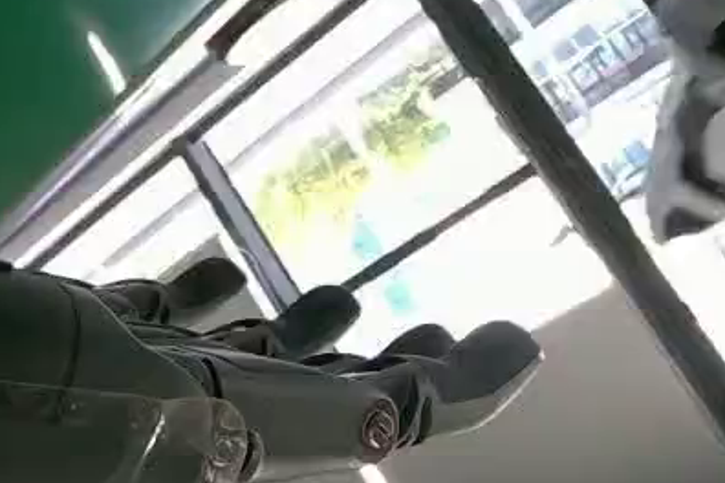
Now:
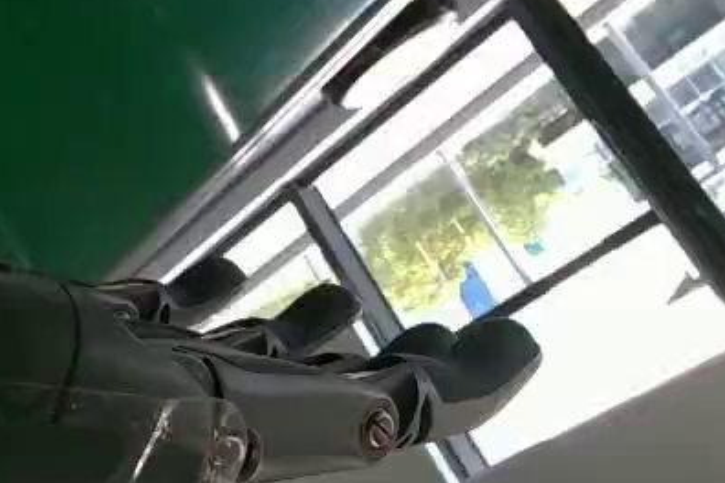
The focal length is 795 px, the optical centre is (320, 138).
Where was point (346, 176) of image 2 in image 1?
[235, 131]
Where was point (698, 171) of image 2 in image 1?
[573, 126]
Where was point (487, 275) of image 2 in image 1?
[376, 227]
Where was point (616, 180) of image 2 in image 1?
[500, 133]
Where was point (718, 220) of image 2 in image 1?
[589, 172]
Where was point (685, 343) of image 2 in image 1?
[562, 286]
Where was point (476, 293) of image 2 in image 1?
[367, 244]
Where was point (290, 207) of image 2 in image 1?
[179, 162]
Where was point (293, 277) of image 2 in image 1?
[188, 233]
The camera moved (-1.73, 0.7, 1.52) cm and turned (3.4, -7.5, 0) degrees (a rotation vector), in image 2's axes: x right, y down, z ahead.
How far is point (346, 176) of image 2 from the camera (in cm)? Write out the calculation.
In image 1: (235, 131)
Lens distortion: small
With the camera's turn undone = (235, 131) rotated by (-3.4, 7.5, 0) degrees = (339, 178)
Parallax in x = 339 - 346 = -7 px, too small to triangulate
Depth by eye ~ 438.7 cm
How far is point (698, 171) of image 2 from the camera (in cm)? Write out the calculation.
In image 1: (573, 126)
Lens distortion: small
With the camera's turn undone = (573, 126) rotated by (-3.4, 7.5, 0) degrees = (694, 174)
Parallax in x = 694 - 698 = -4 px, too small to triangulate
Depth by eye ~ 333.0 cm
